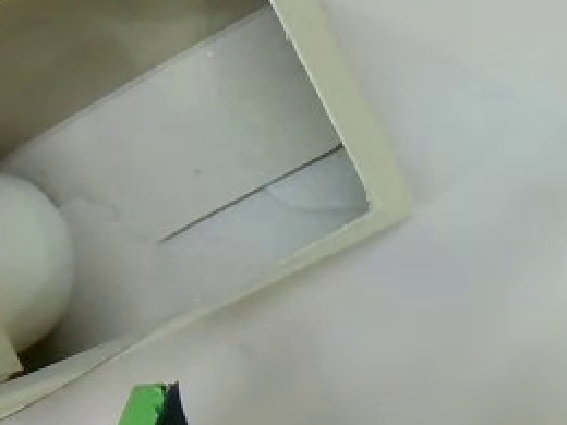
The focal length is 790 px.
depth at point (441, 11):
9 in.
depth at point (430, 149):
9 in.
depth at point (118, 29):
9 in.
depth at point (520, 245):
9 in.
